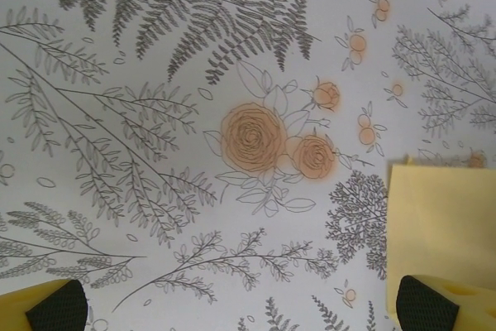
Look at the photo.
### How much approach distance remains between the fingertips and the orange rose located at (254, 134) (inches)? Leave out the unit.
4.2

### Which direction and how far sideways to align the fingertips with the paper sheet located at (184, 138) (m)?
left by 0.028

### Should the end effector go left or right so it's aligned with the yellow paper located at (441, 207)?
right

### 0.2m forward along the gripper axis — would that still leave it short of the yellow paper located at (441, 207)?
no

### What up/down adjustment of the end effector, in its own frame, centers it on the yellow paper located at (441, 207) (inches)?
down by 1.9

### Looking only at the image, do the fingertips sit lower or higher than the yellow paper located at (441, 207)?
lower

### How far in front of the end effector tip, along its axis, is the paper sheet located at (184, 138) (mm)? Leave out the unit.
93

